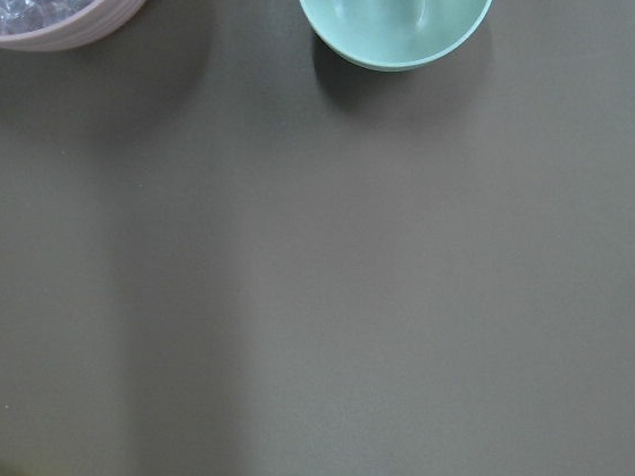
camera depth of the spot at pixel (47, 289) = 16 in.
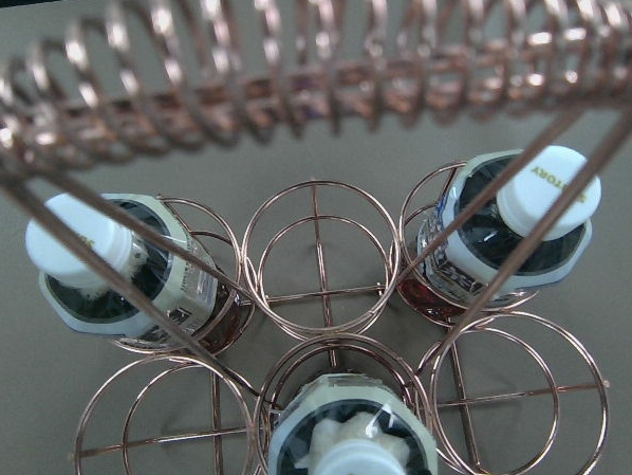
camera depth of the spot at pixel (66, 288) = 8 in.
